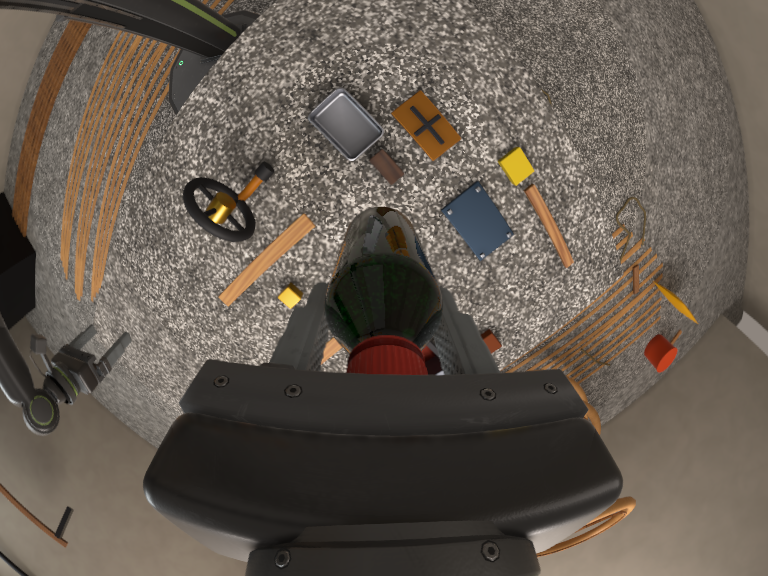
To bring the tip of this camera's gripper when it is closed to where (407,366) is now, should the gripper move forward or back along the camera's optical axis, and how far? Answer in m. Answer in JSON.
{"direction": "back", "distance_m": 0.081}

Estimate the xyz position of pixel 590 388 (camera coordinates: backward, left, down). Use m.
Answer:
(-1.891, -1.725, 0.840)

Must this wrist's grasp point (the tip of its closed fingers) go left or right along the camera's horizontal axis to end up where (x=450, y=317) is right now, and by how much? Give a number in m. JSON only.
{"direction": "right", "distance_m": 0.032}

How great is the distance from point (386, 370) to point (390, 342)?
0.051 feet

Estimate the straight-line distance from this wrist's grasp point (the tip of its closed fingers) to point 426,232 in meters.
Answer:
0.337

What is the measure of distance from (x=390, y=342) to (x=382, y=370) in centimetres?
1.5

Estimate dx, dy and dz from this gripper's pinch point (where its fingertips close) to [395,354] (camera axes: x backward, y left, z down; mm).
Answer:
(77, -5, 13)

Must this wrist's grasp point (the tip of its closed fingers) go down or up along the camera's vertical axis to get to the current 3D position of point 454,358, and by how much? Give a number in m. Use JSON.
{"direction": "down", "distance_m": 0.020}

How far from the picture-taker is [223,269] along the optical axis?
1.641 feet

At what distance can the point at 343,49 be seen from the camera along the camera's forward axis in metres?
0.333

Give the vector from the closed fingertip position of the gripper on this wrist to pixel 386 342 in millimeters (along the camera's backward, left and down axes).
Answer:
(70, -2, 11)

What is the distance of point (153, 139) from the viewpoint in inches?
39.39

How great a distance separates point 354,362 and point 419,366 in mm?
21

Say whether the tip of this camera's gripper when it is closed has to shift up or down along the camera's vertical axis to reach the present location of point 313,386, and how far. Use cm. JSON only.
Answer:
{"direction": "down", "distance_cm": 1.8}

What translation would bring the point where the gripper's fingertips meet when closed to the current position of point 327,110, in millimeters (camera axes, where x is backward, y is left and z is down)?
(-214, 84, -277)

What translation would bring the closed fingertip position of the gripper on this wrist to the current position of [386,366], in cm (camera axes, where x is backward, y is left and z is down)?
(8.3, -0.2, 1.6)

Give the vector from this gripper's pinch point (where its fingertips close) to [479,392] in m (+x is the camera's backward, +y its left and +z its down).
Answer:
(0.093, -0.027, 0.021)

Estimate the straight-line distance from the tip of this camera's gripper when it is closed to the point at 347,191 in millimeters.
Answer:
327

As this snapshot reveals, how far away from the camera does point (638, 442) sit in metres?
1.779

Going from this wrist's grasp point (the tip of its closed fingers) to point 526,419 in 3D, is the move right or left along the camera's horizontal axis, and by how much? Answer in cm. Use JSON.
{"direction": "right", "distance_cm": 3.7}
